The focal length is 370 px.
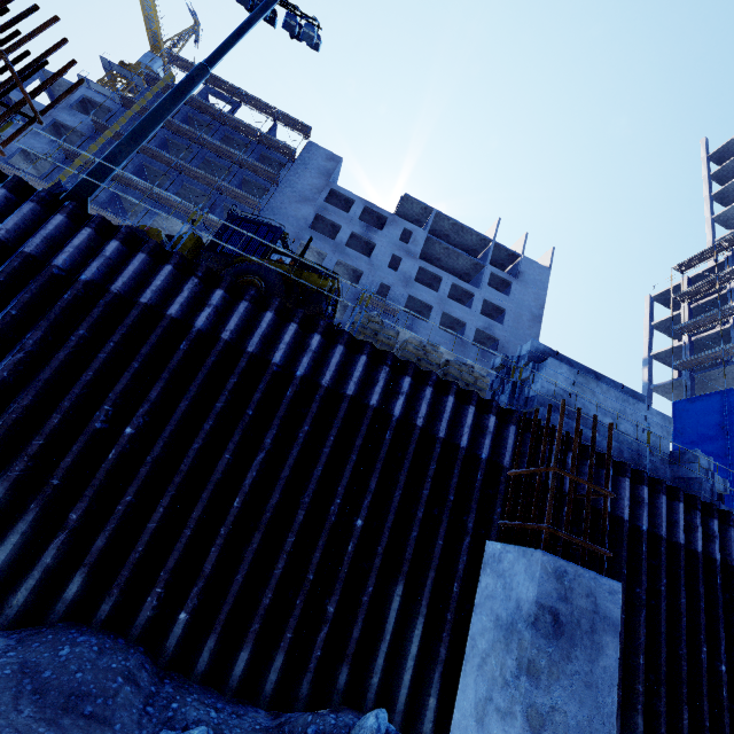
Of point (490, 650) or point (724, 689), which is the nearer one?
point (490, 650)

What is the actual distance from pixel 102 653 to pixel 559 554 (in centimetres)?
744

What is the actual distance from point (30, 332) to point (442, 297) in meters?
36.1

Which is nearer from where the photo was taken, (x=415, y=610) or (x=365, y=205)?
(x=415, y=610)

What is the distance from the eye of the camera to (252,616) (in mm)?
5441

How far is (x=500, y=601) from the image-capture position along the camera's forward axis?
2420 millimetres

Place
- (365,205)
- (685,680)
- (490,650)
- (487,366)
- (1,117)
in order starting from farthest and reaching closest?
(365,205), (487,366), (685,680), (1,117), (490,650)

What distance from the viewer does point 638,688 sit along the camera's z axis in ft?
21.9

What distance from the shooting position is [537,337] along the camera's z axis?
40.6m

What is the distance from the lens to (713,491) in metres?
9.38

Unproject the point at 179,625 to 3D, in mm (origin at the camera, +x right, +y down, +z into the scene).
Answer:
(-2627, 3623, 5141)

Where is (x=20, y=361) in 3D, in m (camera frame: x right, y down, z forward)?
(-5.36, -0.08, 5.67)

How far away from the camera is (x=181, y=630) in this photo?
514 centimetres

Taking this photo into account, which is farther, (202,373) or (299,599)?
(202,373)

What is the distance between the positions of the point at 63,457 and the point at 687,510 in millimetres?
12430

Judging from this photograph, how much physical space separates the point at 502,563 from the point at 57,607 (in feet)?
19.1

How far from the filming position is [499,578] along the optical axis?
99.2 inches

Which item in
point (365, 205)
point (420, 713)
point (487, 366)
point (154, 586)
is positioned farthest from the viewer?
point (365, 205)

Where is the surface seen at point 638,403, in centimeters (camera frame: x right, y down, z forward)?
(737, 98, 998)

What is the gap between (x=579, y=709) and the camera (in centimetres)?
203

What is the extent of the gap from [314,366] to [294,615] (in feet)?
13.4

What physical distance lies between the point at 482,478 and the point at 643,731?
17.0 ft

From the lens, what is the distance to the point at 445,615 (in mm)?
6188
